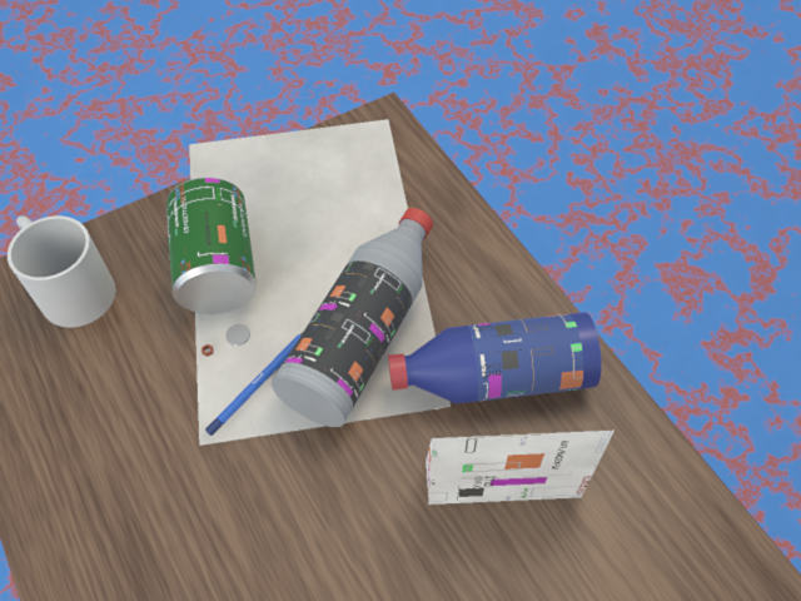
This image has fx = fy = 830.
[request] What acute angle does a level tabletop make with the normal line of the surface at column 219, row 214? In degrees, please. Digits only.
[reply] 65
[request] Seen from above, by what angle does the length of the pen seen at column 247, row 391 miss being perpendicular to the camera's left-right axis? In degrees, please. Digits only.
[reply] 39
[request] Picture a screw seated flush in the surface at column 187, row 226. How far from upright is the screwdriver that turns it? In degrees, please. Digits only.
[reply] 23
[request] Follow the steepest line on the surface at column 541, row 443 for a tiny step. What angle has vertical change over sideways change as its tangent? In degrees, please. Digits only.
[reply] 90
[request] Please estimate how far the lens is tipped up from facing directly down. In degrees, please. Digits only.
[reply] 33
